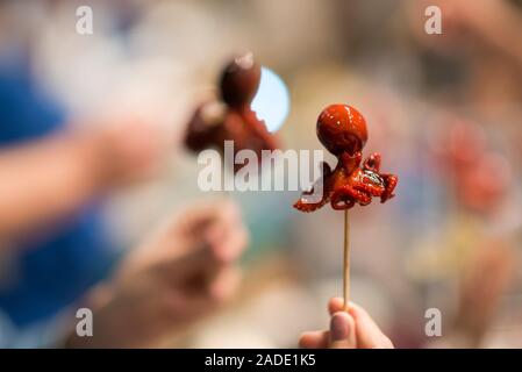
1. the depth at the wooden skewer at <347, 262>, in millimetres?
558
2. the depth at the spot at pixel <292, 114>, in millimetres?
770
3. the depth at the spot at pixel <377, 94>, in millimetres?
789
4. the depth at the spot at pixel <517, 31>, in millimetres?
806
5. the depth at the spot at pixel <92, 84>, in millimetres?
774
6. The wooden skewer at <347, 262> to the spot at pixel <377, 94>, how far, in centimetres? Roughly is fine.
26
